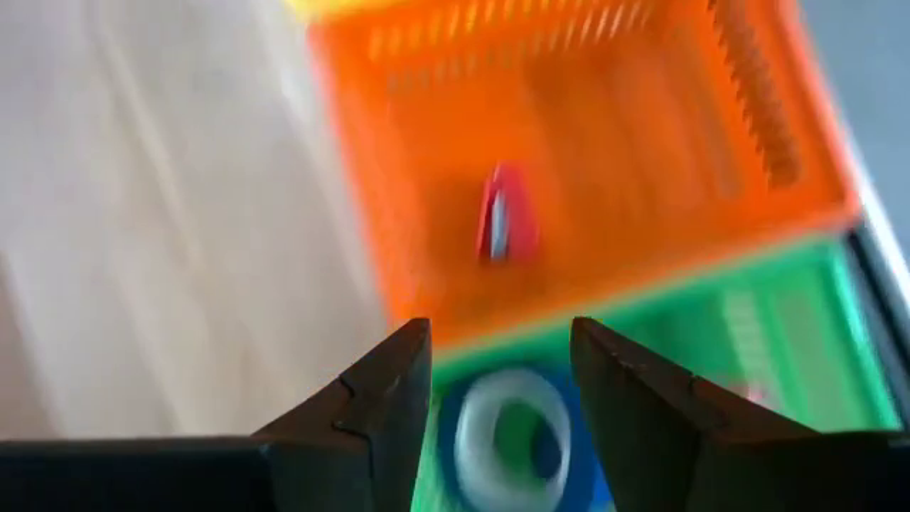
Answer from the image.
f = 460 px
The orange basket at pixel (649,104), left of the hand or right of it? right
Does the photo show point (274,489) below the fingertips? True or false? true
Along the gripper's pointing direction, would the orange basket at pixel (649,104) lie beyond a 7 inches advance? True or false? false
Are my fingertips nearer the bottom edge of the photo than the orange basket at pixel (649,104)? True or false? true
